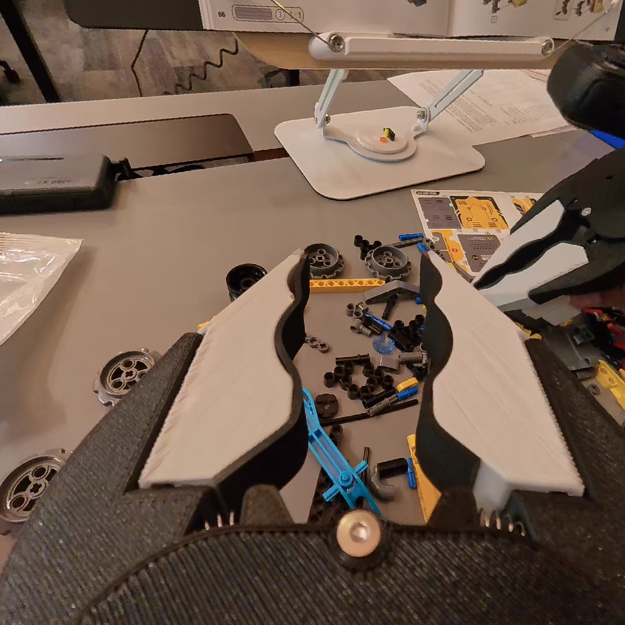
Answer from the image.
The depth of the spot at (342, 479) is 7.9 inches.
The distance of the spot at (33, 367) from the spot at (611, 511) is about 11.9 inches.
The z-distance from the camera to the spot at (339, 380) is 9.8 inches.
The camera's distance to the spot at (611, 511) comes out to 2.1 inches.
Measured in 3D, the distance from the spot at (339, 380) to the spot at (27, 39) is 77.0 inches.
The actual distance between the spot at (21, 498) and the spot at (342, 479) is close to 6.2 inches.
Looking through the camera, the spot at (27, 39) is about 59.6 inches away.
